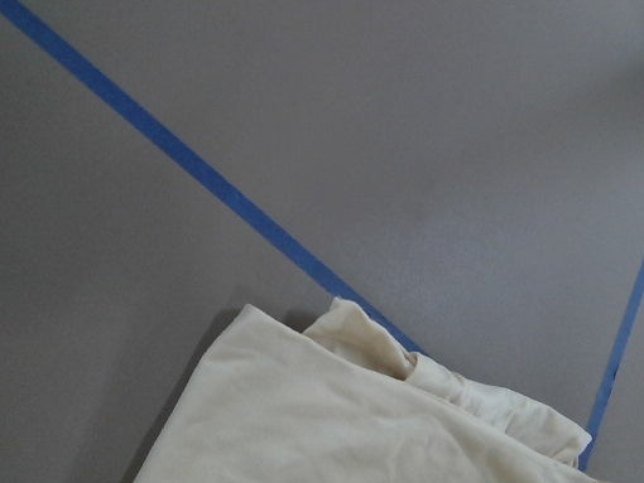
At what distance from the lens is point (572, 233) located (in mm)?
390

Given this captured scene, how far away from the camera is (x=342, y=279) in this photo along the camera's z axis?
303 millimetres

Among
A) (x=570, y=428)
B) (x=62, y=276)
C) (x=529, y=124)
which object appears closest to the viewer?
(x=62, y=276)

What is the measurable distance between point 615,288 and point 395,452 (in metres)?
0.214

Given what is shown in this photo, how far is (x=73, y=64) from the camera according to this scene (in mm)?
265

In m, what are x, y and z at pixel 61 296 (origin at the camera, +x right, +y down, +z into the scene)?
(-0.108, 0.023, 0.243)

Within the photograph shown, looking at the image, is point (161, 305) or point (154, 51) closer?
point (161, 305)

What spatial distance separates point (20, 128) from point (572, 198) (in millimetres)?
333

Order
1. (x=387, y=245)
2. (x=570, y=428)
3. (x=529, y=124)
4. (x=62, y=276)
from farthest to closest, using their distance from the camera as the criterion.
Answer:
(x=529, y=124) → (x=570, y=428) → (x=387, y=245) → (x=62, y=276)

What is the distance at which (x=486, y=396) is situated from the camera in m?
0.325

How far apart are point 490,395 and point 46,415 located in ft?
0.741

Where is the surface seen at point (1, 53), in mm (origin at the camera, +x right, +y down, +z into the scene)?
(-136, -80, 251)

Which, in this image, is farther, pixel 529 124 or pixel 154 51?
pixel 529 124

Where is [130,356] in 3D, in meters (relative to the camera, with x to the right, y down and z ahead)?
(-0.081, 0.049, 0.249)

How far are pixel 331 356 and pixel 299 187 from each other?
8.8 cm

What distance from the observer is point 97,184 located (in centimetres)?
25.9

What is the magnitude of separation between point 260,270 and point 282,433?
76mm

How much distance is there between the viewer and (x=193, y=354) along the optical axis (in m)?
0.262

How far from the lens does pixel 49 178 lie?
25.0 centimetres

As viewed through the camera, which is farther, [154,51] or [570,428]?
[570,428]

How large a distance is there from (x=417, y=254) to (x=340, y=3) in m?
0.152

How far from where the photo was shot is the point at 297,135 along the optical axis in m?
0.311

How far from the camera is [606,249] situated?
0.403m
